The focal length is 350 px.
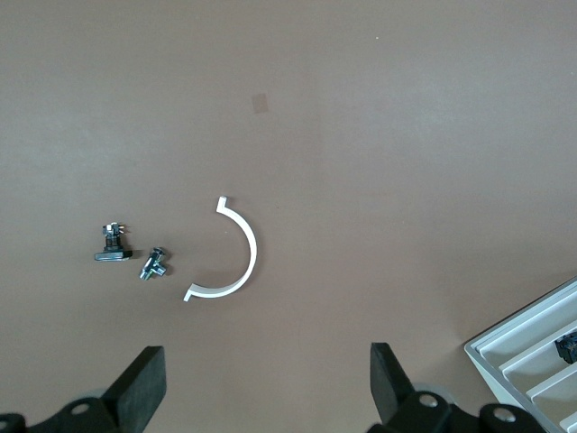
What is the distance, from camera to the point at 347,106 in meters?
0.571

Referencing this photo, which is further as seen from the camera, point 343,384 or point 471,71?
point 343,384

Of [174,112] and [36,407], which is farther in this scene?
[36,407]

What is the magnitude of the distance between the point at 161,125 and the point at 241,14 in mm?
218

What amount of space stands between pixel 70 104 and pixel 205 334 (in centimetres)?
45.3

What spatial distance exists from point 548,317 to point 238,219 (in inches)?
21.96

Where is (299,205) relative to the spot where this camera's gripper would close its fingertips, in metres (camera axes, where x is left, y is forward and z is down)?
(-0.025, 0.431, -0.088)

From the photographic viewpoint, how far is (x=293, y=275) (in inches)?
24.16

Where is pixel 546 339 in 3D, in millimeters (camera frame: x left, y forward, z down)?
(-403, 546, 188)

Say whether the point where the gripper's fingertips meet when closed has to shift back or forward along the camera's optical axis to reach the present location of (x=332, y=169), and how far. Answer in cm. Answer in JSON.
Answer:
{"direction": "forward", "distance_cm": 42.2}

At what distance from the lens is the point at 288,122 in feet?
1.886

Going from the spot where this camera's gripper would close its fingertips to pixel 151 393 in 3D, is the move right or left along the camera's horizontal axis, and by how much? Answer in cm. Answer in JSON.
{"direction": "left", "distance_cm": 4.5}

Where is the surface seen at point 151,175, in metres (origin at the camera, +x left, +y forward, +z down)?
(0.236, 0.589, -0.076)

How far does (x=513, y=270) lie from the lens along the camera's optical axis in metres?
0.610

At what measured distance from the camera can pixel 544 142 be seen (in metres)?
0.577

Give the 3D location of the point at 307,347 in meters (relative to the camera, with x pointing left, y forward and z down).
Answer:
(-0.030, 0.634, 0.231)

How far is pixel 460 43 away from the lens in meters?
0.555

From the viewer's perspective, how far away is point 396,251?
60.6cm

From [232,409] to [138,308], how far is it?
258 mm

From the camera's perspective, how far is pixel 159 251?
59.7 centimetres

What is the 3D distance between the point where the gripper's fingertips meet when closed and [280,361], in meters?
0.512

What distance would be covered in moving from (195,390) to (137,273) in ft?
0.796

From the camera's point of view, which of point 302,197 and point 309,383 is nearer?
point 302,197

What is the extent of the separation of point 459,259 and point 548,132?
25.5cm

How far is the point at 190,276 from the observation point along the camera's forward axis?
61.4 cm

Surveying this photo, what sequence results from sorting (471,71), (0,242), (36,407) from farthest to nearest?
(36,407) → (0,242) → (471,71)

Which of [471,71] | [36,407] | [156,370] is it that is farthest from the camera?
[36,407]
